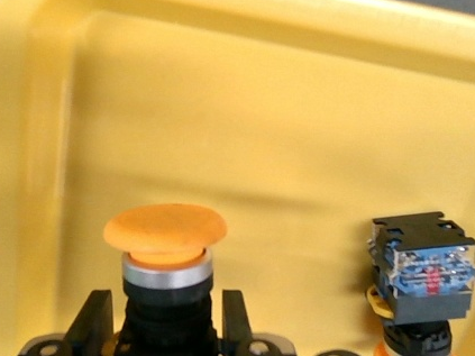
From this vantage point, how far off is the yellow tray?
0.189 m
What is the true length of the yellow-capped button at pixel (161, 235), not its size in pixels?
0.037 m
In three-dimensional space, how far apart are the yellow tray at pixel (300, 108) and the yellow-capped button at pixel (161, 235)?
0.094 m
